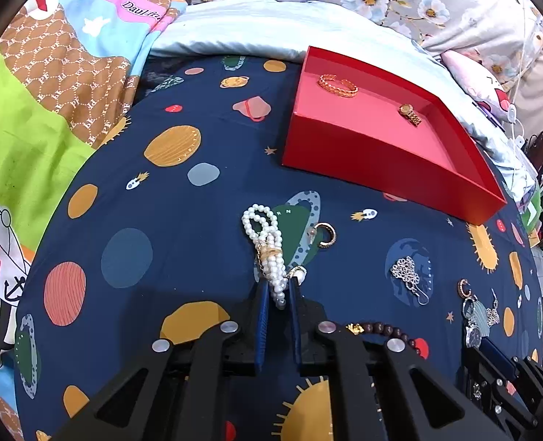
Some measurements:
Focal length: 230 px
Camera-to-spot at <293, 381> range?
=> 10.0cm
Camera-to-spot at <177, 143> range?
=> 18.0cm
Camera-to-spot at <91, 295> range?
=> 10.5cm
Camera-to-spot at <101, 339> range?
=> 9.3cm
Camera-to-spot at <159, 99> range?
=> 22.1cm
